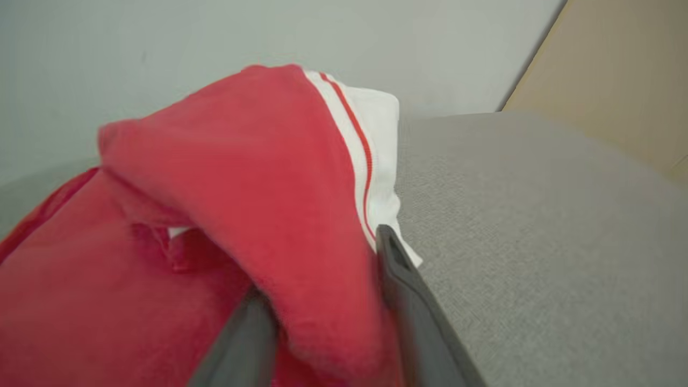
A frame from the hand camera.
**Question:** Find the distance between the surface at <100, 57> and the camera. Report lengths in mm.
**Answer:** about 303 millimeters

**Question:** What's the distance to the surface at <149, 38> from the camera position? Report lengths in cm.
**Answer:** about 31.8 centimeters

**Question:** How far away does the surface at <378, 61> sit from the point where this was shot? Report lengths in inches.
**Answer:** about 20.3 inches

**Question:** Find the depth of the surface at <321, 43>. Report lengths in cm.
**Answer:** about 43.6 centimeters

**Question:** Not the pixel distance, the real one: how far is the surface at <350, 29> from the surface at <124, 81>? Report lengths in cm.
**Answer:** about 34.9 centimeters

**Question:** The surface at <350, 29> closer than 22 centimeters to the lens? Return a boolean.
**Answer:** false

